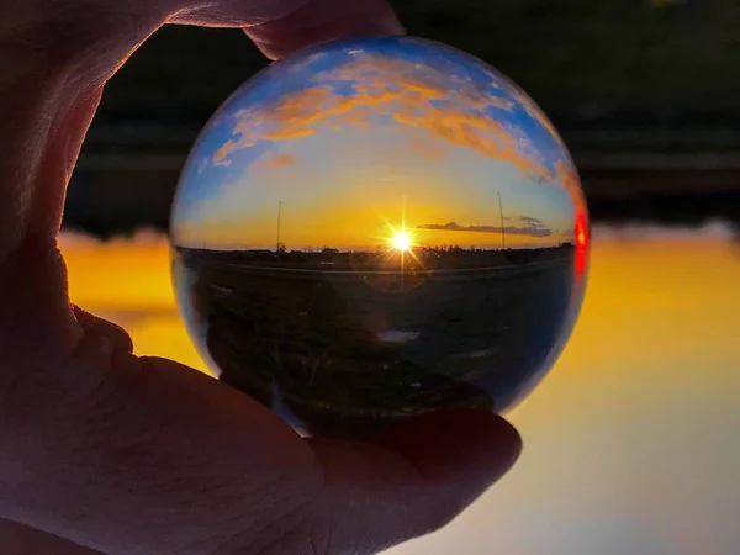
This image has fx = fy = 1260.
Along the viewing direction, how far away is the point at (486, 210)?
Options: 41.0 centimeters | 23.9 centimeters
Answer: 23.9 centimeters
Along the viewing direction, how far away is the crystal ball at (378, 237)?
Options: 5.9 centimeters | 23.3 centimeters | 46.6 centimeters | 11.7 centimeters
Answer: 23.3 centimeters
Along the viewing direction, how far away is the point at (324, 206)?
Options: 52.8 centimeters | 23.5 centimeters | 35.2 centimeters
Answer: 23.5 centimeters
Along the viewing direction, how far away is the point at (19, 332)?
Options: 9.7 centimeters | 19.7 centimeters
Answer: 19.7 centimeters
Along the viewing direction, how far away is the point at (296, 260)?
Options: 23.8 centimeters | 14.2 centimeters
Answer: 23.8 centimeters
